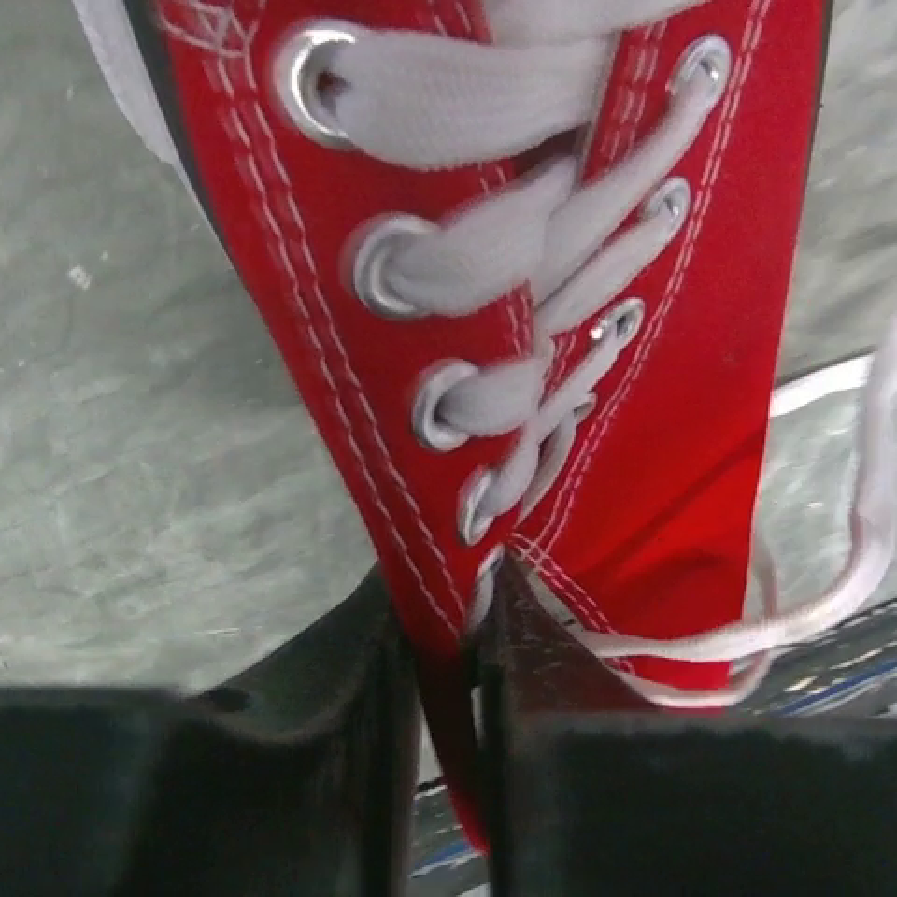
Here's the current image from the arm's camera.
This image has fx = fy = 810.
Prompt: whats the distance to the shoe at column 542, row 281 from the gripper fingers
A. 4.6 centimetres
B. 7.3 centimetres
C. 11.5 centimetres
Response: B

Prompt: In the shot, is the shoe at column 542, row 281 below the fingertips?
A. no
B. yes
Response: A

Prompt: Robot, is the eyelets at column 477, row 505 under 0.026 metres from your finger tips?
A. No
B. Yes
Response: A

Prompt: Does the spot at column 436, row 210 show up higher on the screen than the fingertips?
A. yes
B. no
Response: A

